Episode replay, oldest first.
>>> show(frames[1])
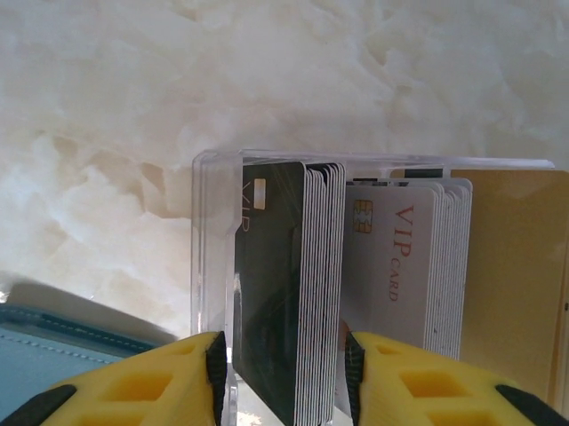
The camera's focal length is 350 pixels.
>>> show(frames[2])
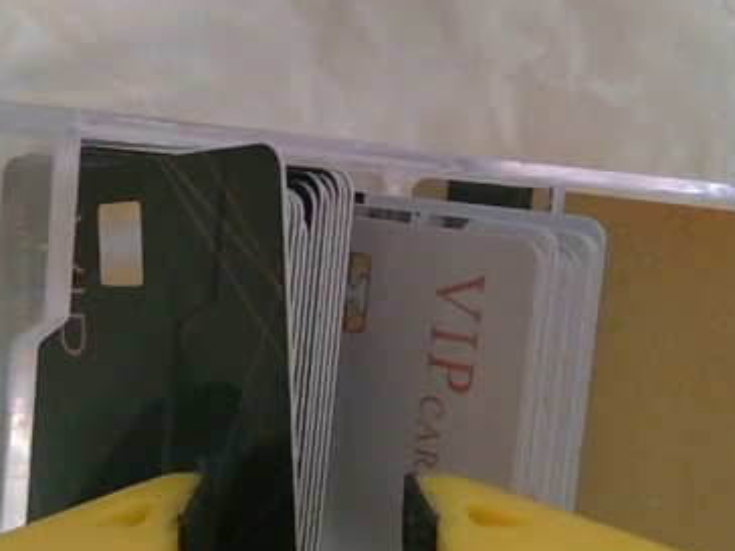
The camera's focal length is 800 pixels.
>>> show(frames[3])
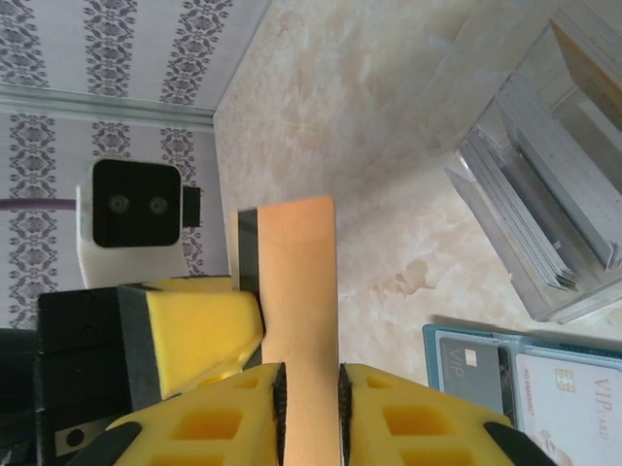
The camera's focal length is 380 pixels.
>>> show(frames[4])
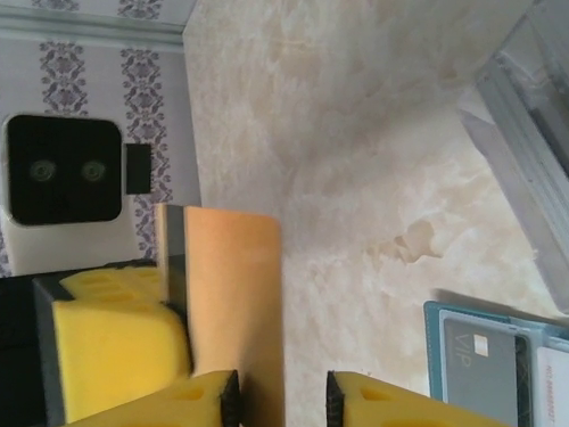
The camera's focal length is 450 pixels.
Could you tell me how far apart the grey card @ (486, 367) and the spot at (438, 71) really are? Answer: About 17.7 cm.
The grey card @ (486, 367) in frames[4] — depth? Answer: Close to 24.6 cm.
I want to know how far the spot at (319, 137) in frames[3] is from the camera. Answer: About 44.7 cm from the camera.
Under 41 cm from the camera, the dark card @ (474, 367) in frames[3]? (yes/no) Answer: yes
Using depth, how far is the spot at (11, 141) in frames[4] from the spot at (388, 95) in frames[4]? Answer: Close to 24.4 cm.
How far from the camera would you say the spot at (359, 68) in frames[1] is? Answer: 16.1 cm.
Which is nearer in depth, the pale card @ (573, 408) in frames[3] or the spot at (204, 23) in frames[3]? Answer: The pale card @ (573, 408) in frames[3] is closer to the camera.
